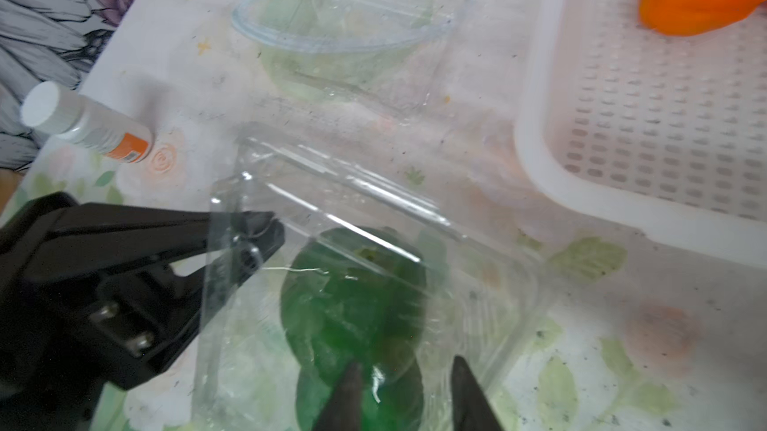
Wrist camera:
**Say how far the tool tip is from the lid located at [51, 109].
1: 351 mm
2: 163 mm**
1

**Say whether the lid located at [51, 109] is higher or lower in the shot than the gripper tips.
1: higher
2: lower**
1

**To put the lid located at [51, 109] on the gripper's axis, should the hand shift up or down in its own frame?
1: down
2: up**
2

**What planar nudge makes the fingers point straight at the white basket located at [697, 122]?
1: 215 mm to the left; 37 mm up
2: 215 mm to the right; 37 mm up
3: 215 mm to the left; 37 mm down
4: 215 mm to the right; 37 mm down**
2

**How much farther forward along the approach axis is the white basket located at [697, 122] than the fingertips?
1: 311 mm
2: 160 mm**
2

